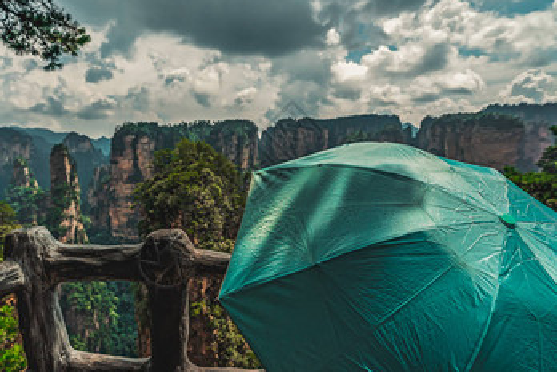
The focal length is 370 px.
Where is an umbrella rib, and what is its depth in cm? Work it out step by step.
Location: (346, 252)
Edges: (228, 294), (490, 220)
Span in pixels = sqrt((490 - 228)^2 + (294 - 220)^2) = 272 px
Physical span ≈ 48.0 cm
Depth = focal length * physical span / span in pixels = 370 * 48.0 / 272 = 65.3 cm
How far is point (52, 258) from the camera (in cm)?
73.5
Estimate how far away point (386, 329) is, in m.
0.60
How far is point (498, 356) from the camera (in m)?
0.59
